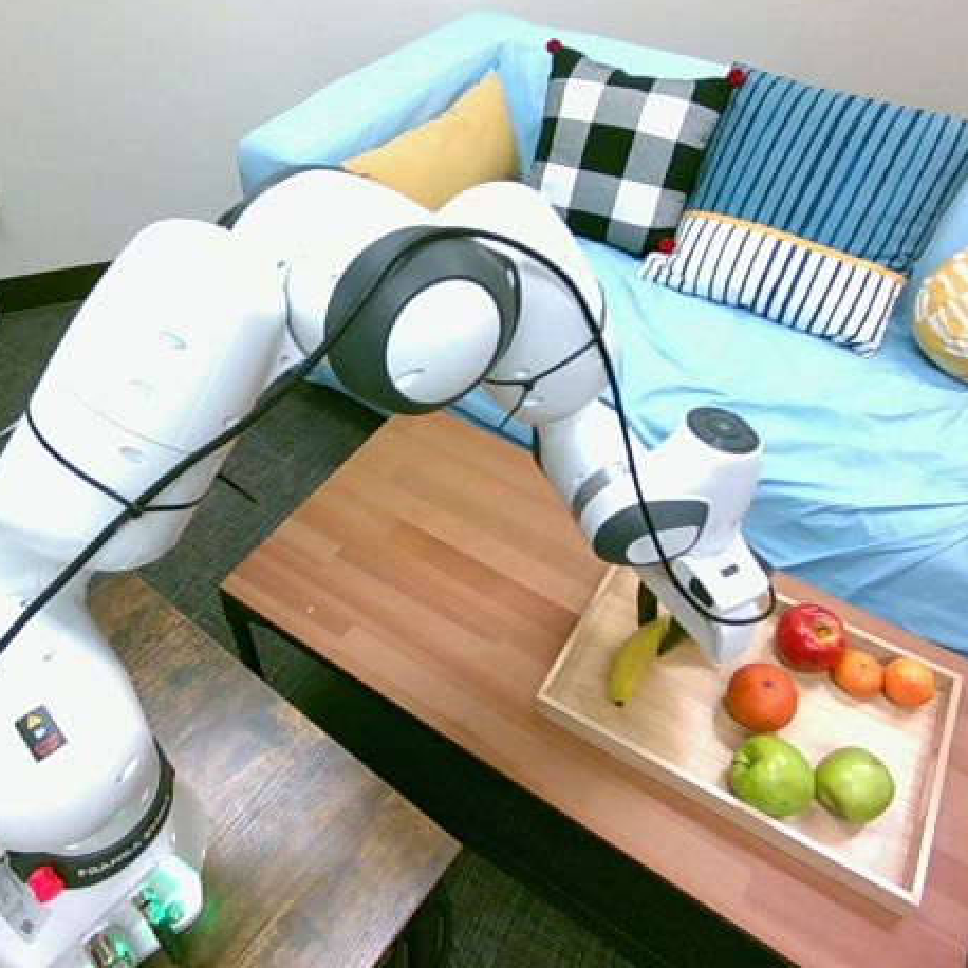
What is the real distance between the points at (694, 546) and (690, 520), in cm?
4.0
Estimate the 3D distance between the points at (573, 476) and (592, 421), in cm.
20.1
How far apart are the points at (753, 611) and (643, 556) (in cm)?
16.6
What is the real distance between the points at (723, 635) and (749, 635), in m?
0.034
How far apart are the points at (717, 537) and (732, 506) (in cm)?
4.8
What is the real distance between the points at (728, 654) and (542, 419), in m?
0.418
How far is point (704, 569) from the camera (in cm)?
84.6
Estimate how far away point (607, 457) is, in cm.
80.4
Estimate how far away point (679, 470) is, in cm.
77.0
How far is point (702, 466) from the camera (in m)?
0.767
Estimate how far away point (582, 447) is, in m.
0.822
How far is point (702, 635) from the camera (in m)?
0.902
